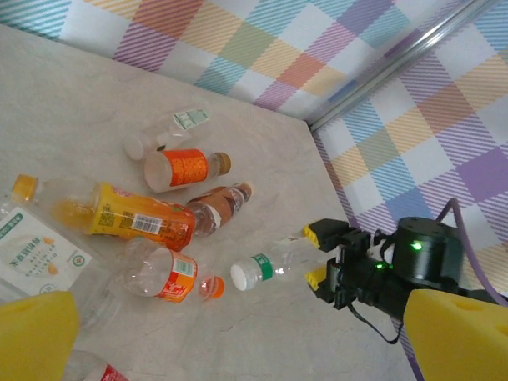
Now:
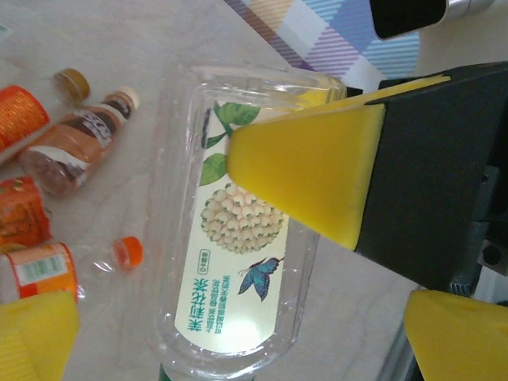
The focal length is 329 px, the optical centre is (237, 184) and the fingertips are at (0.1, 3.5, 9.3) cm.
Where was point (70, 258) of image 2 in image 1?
[196, 269]
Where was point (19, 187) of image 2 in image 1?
[186, 213]
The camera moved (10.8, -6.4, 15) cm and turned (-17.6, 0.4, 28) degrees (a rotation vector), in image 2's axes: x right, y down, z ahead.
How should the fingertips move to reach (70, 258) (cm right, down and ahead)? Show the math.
Same point in image 1: (196, 269)
Lens distortion: small
With the camera's turn undone = (196, 269) rotated by (17.6, -0.4, -28) degrees = (215, 179)
Parallax in x = 215 - 70 = 145 px
Pixels from centre = 215 - 237 = -22 px
Depth = (focal length * move right - pixels from centre * move ahead) / parallax = (329 * 10.8 - (-22) * 15) / 145 = (3553.2 - (-330)) / 145 = 3883.2 / 145 = 26.8 cm
Right of the camera: about -13.8 cm
Down from the camera: about 6.1 cm
Offset = (right, down, depth) - fingertips = (-13.8, 6.1, 26.8) - (0.1, 3.5, 9.3) = (-13.9, 2.6, 17.5) cm
Would closing now pinch that exact spot? no
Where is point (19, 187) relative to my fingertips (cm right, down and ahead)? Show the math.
Same point in image 1: (186, 213)
Lens distortion: small
With the camera's turn undone = (186, 213) rotated by (17.6, -0.4, -28) degrees = (179, 136)
Parallax in x = 179 - 19 = 160 px
Pixels from centre = 179 - 237 = -58 px
Depth = (focal length * move right - pixels from centre * move ahead) / parallax = (329 * 10.8 - (-58) * 15) / 160 = (3553.2 - (-870)) / 160 = 4423.2 / 160 = 27.6 cm
Right of the camera: about -18.6 cm
Down from the camera: about 0.3 cm
Offset = (right, down, depth) - fingertips = (-18.6, 0.3, 27.6) - (0.1, 3.5, 9.3) = (-18.7, -3.2, 18.3) cm
Would closing now pinch that exact spot? no
